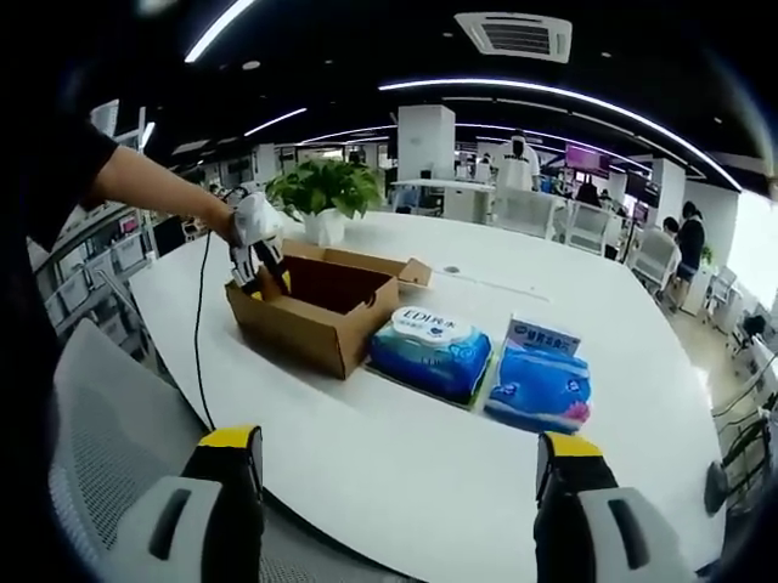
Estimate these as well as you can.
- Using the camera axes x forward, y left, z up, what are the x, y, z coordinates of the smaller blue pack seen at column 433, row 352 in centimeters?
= 30.0, -3.9, -4.6
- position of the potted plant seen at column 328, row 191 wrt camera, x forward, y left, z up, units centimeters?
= 69.8, 21.8, 37.5
